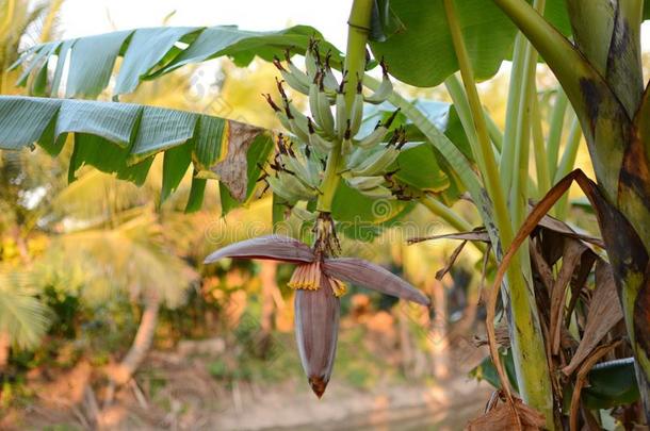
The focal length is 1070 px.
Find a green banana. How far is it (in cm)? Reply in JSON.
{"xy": [356, 112], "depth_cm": 181.3}
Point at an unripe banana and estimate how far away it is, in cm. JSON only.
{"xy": [325, 113], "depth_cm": 182.9}
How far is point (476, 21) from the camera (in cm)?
266.5
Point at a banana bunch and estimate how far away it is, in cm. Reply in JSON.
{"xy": [328, 132], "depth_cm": 184.7}
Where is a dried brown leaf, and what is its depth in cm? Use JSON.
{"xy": [526, 231], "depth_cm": 210.4}
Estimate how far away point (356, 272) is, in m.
1.751
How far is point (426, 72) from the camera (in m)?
2.643
